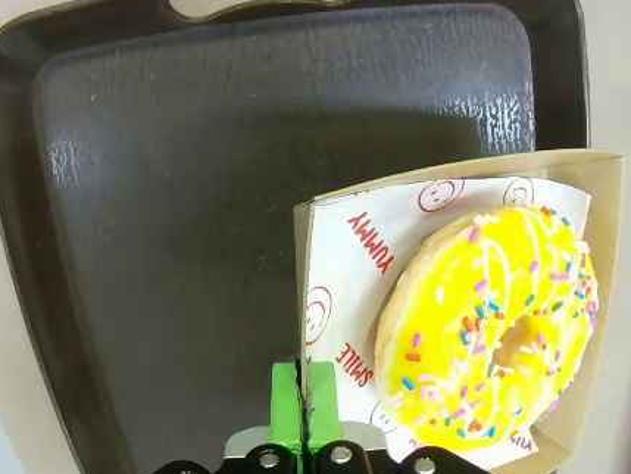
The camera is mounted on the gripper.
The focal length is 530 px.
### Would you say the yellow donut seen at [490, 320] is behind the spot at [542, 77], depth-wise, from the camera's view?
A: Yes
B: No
B

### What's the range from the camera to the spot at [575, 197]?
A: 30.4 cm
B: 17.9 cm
B

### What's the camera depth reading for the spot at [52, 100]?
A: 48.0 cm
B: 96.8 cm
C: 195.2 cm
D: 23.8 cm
D

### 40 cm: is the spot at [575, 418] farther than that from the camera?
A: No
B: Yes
A

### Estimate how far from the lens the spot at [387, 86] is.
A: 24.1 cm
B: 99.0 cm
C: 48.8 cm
A

